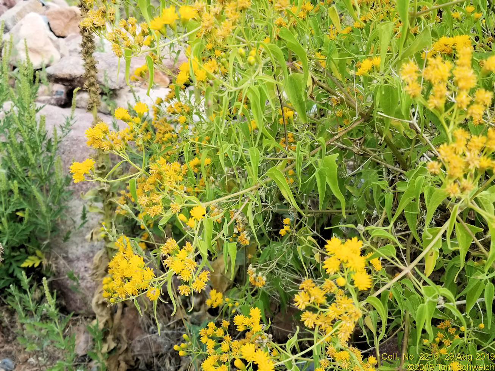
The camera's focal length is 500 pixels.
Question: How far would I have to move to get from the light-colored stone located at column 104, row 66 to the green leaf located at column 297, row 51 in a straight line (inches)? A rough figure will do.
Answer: ~49 in

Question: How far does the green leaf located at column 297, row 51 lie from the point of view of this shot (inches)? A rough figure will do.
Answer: ~21 in

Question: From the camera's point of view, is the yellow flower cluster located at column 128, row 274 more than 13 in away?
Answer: yes

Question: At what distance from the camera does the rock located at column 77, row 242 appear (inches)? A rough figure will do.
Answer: ~44 in

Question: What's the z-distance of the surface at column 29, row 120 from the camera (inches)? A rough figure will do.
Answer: ~40 in

